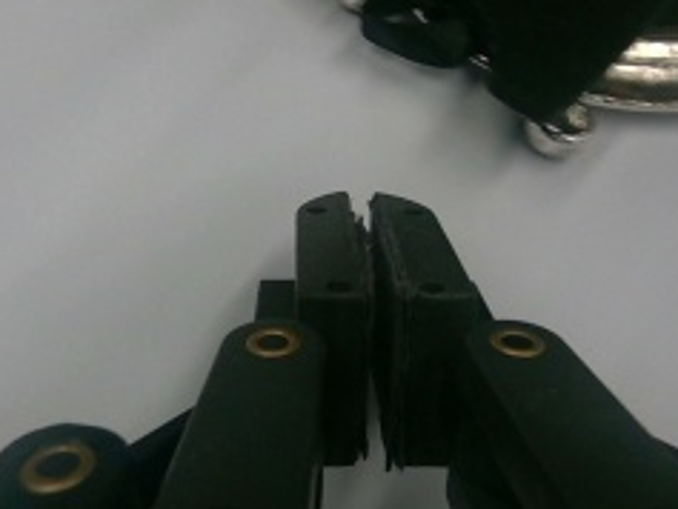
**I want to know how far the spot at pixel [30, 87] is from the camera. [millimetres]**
The spot at pixel [30, 87] sits about 153 millimetres away.

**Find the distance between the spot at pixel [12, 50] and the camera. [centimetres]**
15.7 centimetres.

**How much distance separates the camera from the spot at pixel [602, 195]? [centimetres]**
Maybe 14.2 centimetres.

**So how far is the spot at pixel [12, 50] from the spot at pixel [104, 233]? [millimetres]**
60 millimetres

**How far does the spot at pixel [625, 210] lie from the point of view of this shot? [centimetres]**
It's 14.0 centimetres away.

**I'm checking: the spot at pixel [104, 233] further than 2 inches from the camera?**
yep

